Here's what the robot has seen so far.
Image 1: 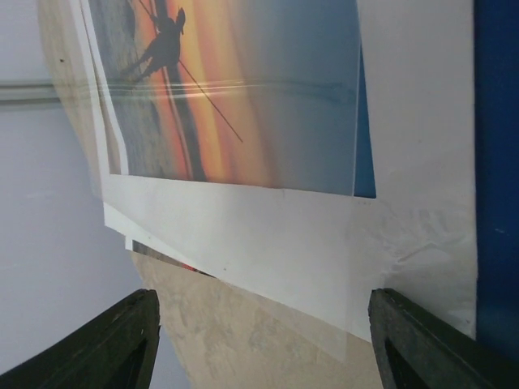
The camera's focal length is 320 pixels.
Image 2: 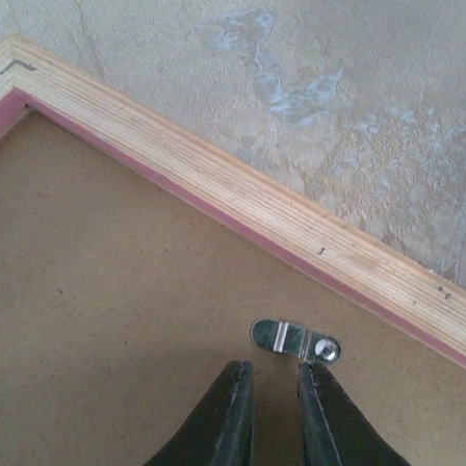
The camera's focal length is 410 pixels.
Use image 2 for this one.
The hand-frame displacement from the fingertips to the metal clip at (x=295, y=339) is 0.5cm to the right, 0.3cm up and 1.3cm forward.
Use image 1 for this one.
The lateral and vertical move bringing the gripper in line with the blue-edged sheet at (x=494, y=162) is 4.6cm to the right and 5.0cm up.
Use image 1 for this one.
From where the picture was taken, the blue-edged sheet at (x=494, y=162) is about 6.3cm away.
